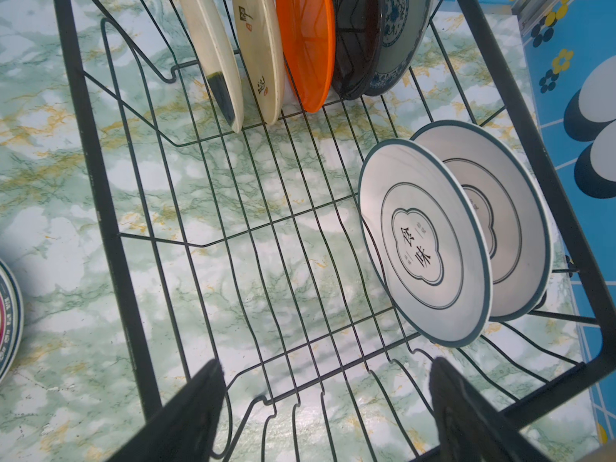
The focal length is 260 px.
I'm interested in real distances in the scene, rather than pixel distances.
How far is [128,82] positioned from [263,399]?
403 millimetres

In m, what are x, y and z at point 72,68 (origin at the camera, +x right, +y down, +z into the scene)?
(-0.158, -0.102, 0.180)

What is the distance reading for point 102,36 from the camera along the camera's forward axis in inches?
13.72

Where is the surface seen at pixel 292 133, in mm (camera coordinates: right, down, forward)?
(-19, -121, 344)

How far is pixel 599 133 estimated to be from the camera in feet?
1.112

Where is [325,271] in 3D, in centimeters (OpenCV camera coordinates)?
(2.3, 4.6, 31.9)

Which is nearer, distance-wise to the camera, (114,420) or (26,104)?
(114,420)

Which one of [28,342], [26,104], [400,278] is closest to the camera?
[400,278]

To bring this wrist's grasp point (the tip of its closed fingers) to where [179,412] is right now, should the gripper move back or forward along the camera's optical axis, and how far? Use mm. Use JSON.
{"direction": "back", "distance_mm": 21}

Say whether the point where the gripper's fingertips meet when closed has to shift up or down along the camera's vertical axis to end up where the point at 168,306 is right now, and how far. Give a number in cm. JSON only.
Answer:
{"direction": "down", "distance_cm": 2.4}

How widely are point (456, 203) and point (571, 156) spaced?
379mm

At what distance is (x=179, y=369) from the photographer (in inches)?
11.59

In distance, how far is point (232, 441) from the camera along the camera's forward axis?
0.935ft

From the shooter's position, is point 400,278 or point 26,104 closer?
point 400,278

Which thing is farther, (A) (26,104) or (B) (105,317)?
(A) (26,104)

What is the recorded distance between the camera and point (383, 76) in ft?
0.901

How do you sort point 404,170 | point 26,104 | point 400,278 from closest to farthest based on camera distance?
1. point 404,170
2. point 400,278
3. point 26,104

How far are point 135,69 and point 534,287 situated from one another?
485 mm

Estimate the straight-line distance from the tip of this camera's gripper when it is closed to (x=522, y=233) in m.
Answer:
0.178

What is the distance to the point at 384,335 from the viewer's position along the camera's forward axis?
0.311 meters

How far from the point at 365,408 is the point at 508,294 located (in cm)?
19.8

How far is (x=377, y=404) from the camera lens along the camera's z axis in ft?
0.984

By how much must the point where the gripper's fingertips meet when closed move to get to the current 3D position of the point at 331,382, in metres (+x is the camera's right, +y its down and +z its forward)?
(0.023, 0.114, 0.204)

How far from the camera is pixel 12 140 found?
320 mm

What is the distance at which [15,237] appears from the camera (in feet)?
0.996

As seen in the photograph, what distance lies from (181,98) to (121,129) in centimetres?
8.1

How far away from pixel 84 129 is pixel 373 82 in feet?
0.851
